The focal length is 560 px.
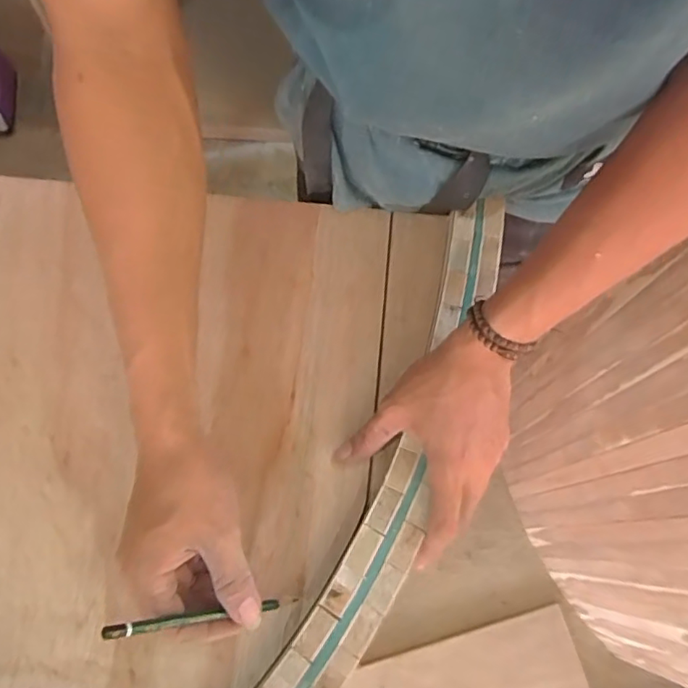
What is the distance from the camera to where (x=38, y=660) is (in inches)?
15.68

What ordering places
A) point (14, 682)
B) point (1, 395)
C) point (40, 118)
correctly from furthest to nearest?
point (40, 118), point (1, 395), point (14, 682)

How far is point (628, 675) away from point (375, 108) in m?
1.277

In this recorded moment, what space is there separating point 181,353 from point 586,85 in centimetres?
26.4

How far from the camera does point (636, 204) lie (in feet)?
1.004

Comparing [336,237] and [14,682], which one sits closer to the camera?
[14,682]

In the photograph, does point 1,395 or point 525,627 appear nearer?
point 1,395

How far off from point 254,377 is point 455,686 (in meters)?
1.031

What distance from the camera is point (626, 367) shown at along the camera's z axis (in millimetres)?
697

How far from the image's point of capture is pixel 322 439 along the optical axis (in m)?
0.448

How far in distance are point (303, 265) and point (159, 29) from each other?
221 millimetres

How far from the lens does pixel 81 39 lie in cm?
29.8

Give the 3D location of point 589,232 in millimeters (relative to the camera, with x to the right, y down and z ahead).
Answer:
(142, -65, 324)

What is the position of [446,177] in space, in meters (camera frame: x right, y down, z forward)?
(0.077, -0.124, 0.421)

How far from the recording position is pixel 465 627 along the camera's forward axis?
1.232 metres

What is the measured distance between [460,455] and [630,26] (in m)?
0.257

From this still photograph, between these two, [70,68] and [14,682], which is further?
[14,682]

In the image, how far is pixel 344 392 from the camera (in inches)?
18.14

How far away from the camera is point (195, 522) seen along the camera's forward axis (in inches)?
13.20

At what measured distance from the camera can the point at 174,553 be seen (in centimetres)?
33.5

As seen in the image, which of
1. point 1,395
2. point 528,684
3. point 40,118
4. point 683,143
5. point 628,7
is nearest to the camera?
point 628,7

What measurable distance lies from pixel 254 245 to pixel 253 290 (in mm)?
43

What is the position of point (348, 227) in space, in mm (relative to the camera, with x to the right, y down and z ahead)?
(4, -108, 517)
